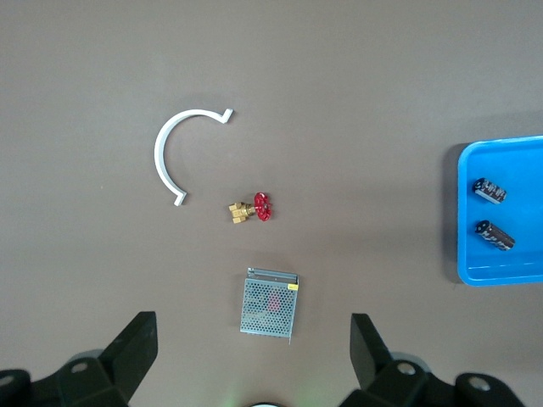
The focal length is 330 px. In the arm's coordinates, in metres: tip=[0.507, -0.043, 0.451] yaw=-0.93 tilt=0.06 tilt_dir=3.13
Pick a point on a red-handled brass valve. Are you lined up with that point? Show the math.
Red-handled brass valve: pixel (240, 209)
Spot straight below the gripper: (277, 206)
Gap right in the image ≈ -0.068 m
Gap up in the image ≈ -0.001 m
Image right, in the arm's axes = (cos(yaw), sin(yaw)) = (cos(-0.93), sin(-0.93)) = (0.598, -0.802)
Image up, in the arm's axes = (-sin(yaw), cos(yaw)) = (0.802, 0.598)
Move = gap right × image right + gap up × image up = -0.068 × (0.598, -0.802) + (-0.001) × (0.802, 0.598) = (-0.041, 0.054) m
New position = tip + move = (0.507, -0.043) + (-0.041, 0.054) = (0.466, 0.011) m
Length of the move = √((-0.041)² + 0.054²) = 0.068 m
Lined up (within 0.02 m)? 0.068 ≥ 0.02, so no
